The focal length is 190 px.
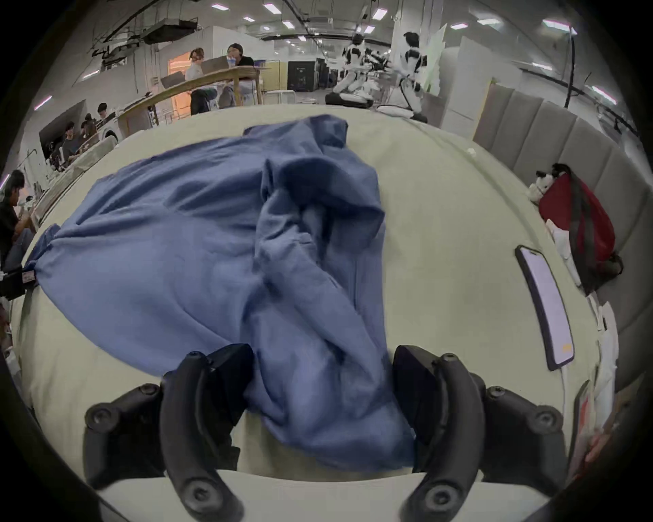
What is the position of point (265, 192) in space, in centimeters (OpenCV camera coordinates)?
(-4.9, -5.5, 14.2)

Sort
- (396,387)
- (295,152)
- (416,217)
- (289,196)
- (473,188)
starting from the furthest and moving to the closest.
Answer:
(473,188)
(295,152)
(416,217)
(289,196)
(396,387)

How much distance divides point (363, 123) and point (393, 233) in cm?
42.7

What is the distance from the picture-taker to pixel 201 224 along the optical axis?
0.14m

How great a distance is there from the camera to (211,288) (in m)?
0.11

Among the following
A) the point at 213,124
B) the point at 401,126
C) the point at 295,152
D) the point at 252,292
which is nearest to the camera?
the point at 252,292

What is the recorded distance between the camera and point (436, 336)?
0.10 meters

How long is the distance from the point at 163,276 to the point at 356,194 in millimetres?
158

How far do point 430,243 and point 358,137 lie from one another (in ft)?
0.93

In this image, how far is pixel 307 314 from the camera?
0.313 ft

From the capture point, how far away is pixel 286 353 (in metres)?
0.09

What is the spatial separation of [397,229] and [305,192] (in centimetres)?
8.4

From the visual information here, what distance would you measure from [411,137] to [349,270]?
1.470ft

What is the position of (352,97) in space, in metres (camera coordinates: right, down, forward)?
(0.413, -2.659, 2.391)

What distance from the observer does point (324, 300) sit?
9.6 cm

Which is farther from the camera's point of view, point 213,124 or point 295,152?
point 213,124

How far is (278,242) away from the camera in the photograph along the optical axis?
0.372 feet

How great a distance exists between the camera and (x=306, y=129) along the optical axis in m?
0.23

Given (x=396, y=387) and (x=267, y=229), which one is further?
(x=267, y=229)

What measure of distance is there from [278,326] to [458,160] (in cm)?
47.7

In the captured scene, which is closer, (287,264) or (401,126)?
(287,264)

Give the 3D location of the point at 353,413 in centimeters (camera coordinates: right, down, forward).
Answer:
(1.3, 7.1, 7.1)

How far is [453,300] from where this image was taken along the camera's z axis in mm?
120
